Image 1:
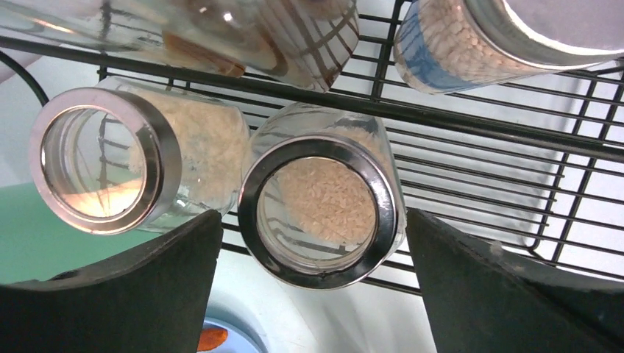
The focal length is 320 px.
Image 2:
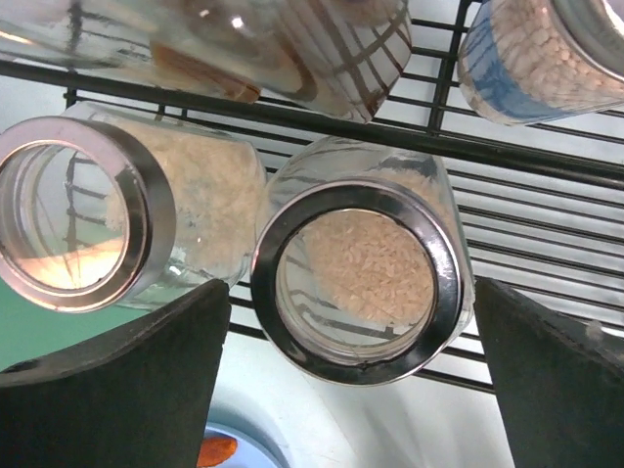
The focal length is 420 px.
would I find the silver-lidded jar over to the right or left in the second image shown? left
